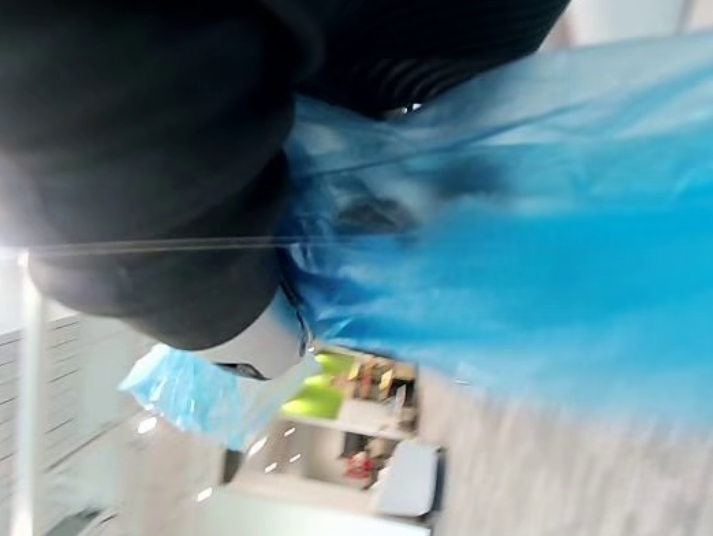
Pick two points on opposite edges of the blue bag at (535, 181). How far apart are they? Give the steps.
True size ≈ 7.5 cm
Opposite edges: (535, 58), (535, 401)
Apparent size = 401 - 58 = 343 px
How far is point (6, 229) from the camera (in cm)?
7.2
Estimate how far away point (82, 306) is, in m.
0.086
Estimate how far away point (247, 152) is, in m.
0.065
